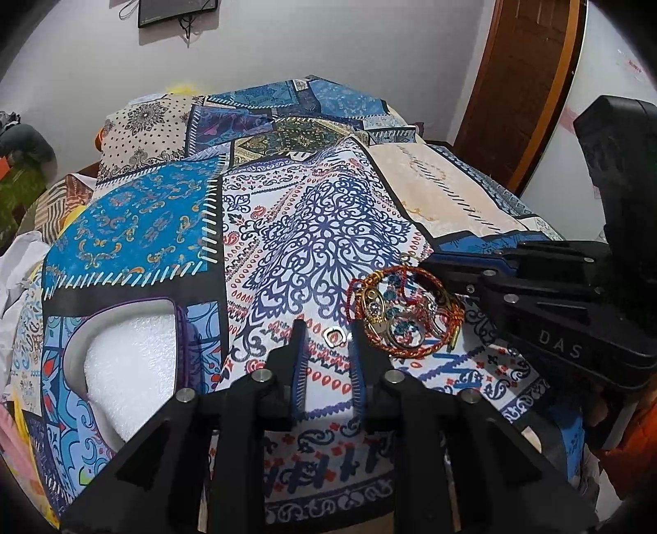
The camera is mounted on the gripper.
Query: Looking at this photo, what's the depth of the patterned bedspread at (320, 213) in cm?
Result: 17.5
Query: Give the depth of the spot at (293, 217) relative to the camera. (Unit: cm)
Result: 19.8
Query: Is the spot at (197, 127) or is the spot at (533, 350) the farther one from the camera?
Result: spot at (197, 127)
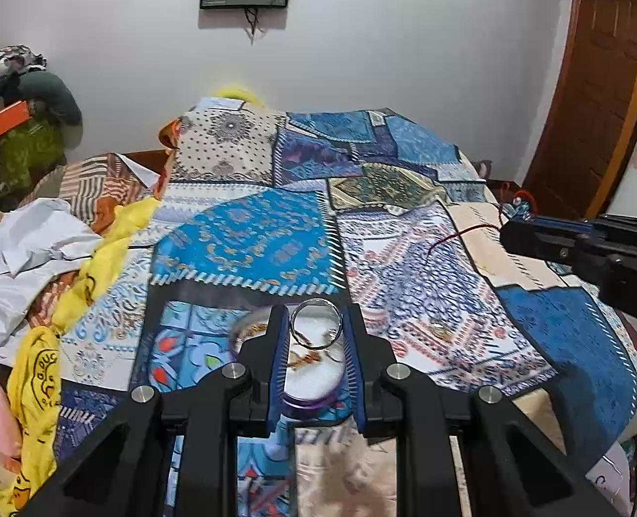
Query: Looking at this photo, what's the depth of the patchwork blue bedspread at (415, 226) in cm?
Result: 38.9
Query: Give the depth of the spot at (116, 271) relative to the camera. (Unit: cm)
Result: 37.7
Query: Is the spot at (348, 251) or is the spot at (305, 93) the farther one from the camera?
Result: spot at (305, 93)
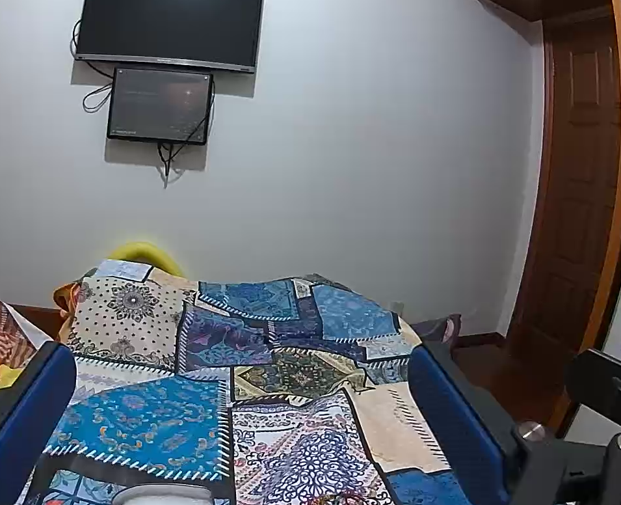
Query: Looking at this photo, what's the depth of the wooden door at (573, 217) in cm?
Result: 184.6
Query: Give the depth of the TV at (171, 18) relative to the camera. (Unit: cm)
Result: 131.7
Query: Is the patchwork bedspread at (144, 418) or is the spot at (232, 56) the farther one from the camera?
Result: spot at (232, 56)
